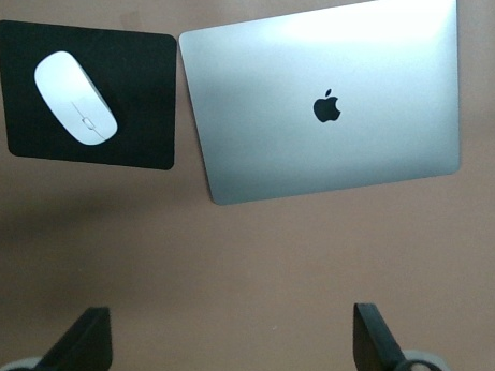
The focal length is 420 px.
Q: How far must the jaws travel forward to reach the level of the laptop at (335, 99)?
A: Close to 32.3 centimeters.
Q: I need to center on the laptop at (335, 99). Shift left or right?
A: Right!
